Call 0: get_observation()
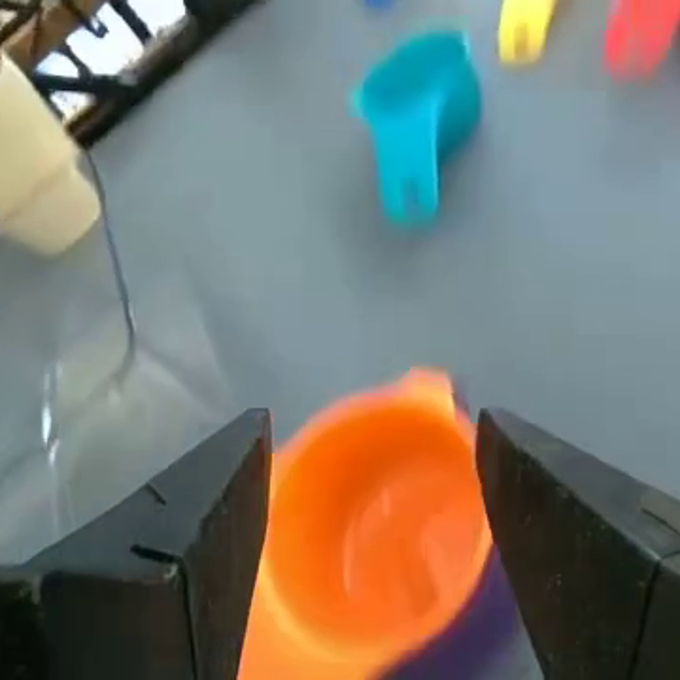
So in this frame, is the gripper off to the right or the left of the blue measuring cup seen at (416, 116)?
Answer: Left.
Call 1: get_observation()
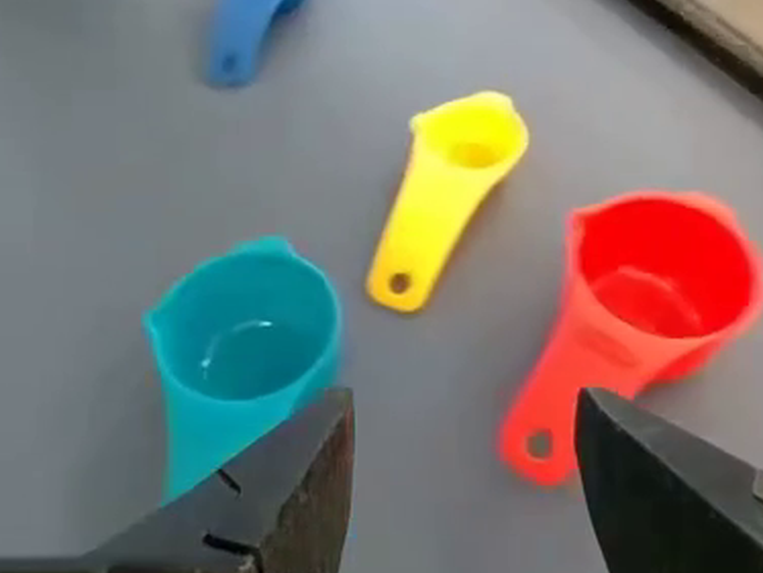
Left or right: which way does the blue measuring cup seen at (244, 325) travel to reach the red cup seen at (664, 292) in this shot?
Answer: Right.
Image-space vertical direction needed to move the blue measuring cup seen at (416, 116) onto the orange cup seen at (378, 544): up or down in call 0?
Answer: Down.
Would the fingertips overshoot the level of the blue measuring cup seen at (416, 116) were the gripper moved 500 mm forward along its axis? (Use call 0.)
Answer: Yes.
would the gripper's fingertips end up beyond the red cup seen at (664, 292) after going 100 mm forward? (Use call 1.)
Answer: No.
